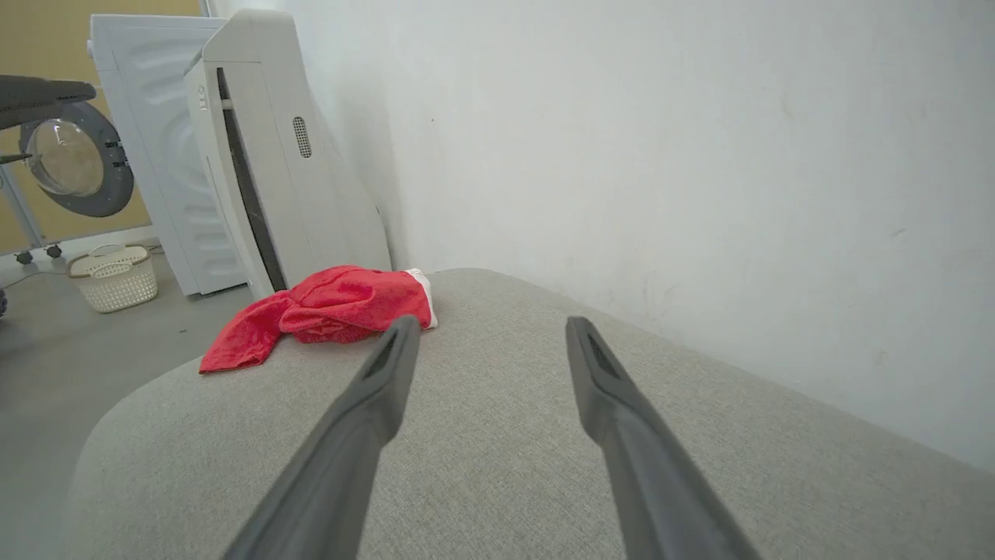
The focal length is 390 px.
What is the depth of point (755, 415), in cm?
28.9
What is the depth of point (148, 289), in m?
1.364
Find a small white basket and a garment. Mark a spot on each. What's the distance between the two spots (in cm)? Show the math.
Small white basket: pixel (113, 276), depth ~ 124.4 cm
Garment: pixel (326, 310), depth ~ 37.1 cm
Difference in the image plane ~ 111.9 cm
Depth difference = 124.4 - 37.1 = 87.3 cm
Total distance = sqrt(difference in the image plane**2 + depth difference**2) = sqrt(111.9**2 + 87.3**2) = 141.9 cm
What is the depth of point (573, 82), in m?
0.544
